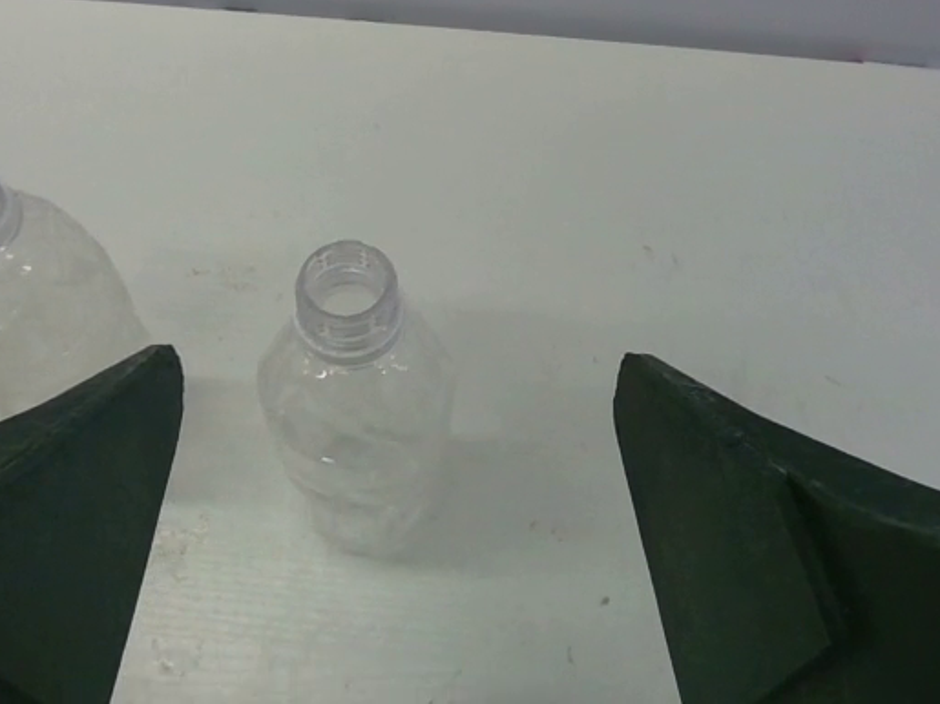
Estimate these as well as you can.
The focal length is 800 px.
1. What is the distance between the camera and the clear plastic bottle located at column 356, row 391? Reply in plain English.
Relative to the camera, the clear plastic bottle located at column 356, row 391 sits at a depth of 0.229m.
